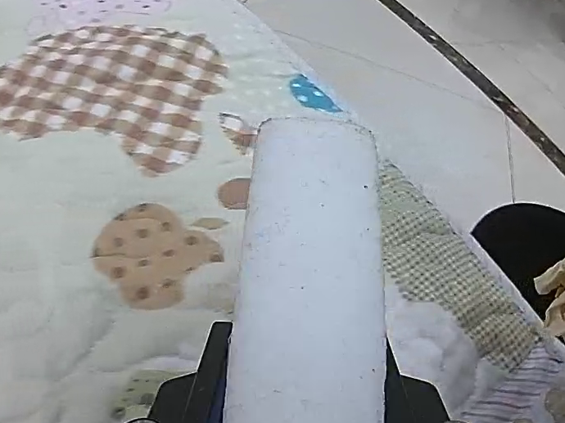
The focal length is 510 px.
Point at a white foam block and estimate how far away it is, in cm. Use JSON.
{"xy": [305, 373], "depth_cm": 8.3}
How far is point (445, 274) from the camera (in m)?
0.21
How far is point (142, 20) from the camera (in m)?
0.29
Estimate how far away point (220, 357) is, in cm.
9.6
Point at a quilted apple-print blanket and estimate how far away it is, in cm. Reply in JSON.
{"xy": [46, 263], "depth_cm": 17.6}
